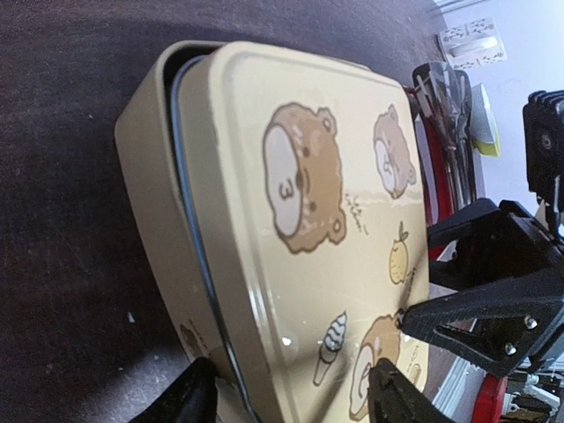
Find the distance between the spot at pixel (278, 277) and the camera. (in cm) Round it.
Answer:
Somewhere near 7 cm.
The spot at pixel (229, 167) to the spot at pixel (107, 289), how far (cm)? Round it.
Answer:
I'd say 7 cm.
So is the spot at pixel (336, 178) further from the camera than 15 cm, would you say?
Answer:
No
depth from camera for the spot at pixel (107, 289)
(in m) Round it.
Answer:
Estimated at 0.09 m.
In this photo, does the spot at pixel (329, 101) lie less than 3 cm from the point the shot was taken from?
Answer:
No
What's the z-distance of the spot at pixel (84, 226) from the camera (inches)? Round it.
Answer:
About 3 in.
